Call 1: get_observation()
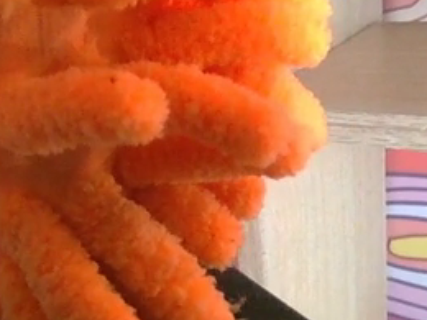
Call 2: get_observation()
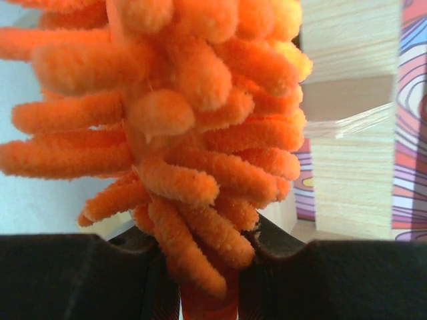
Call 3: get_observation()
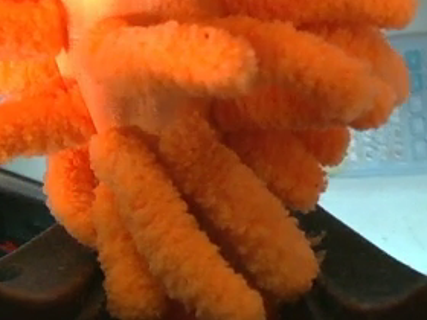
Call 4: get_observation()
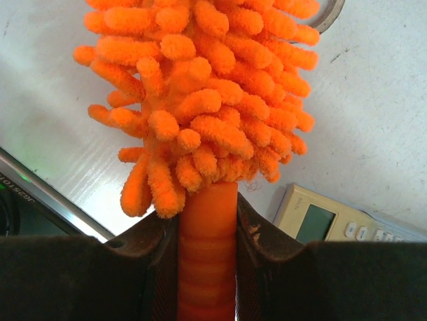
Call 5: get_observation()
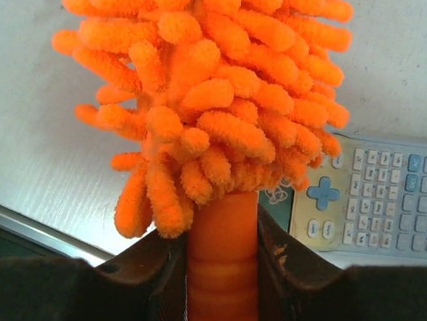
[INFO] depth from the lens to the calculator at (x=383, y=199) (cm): 21.6
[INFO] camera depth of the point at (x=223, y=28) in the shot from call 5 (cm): 8.8
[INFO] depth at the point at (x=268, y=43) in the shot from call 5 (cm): 9.0
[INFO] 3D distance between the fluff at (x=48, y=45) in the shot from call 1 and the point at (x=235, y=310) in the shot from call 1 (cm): 4.4
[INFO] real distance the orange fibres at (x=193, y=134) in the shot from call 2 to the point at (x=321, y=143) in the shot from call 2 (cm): 25.8
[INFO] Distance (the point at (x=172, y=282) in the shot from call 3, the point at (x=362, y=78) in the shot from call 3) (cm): 3.3
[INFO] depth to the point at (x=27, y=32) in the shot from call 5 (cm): 22.5
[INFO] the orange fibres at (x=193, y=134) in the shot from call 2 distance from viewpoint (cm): 7.5
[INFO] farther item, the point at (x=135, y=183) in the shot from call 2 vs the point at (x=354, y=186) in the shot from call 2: point at (x=354, y=186) in the shot from call 2
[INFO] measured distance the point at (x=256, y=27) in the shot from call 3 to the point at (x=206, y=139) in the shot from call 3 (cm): 1.5
